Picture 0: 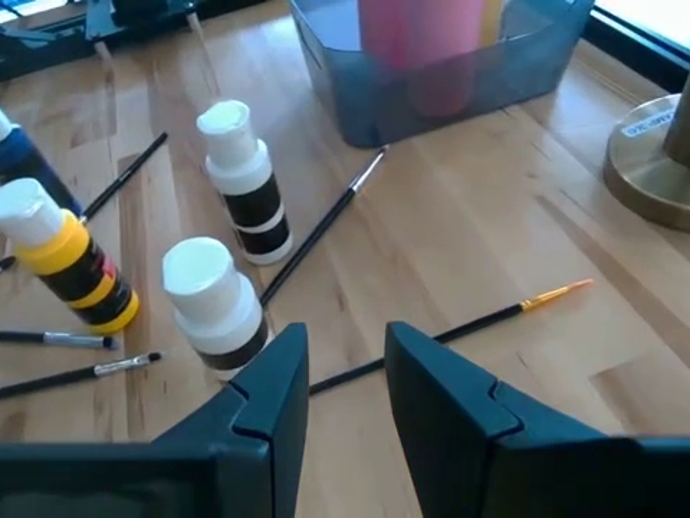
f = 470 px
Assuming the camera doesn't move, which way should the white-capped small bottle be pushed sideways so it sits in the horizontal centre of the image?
right
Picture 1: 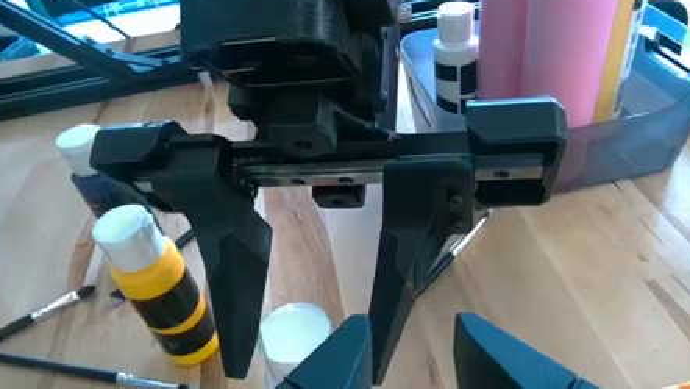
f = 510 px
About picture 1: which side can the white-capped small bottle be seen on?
right
